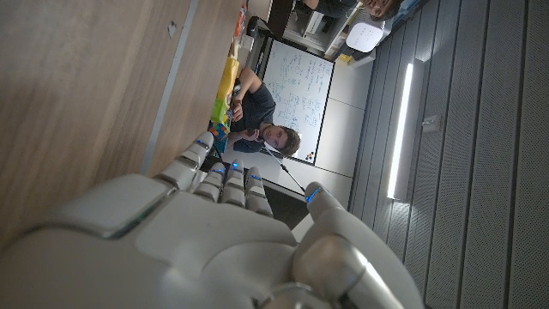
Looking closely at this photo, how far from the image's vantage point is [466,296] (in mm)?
1115

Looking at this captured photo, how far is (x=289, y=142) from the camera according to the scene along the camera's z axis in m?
1.402

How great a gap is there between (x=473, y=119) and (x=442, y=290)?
1.072 meters

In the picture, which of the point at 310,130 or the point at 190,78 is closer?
the point at 190,78

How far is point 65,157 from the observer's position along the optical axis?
5.12 inches

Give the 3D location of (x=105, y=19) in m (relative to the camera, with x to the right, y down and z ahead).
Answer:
(-0.116, -0.091, 0.134)

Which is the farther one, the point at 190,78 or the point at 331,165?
the point at 331,165

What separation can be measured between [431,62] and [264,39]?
5.435ft

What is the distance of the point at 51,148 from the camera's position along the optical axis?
11.9 cm

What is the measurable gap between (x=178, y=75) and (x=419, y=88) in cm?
218.0

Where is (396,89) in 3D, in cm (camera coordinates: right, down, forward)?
(137.4, -70.0, 207.5)

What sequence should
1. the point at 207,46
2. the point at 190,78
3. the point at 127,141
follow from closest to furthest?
the point at 127,141
the point at 190,78
the point at 207,46

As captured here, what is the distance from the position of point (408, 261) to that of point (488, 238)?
1.804 feet

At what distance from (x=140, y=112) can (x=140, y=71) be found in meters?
0.038

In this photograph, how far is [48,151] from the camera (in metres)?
0.118

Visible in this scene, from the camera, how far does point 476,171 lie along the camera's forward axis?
121.1cm

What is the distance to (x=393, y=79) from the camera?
2.159 m

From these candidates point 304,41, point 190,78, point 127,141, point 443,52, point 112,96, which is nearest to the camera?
point 112,96

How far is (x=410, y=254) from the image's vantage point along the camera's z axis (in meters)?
1.499

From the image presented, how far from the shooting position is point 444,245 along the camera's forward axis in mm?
1283

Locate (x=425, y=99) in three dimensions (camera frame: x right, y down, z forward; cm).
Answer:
(137.9, -48.8, 169.9)

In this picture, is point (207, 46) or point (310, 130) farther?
point (310, 130)

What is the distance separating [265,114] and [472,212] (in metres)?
1.457
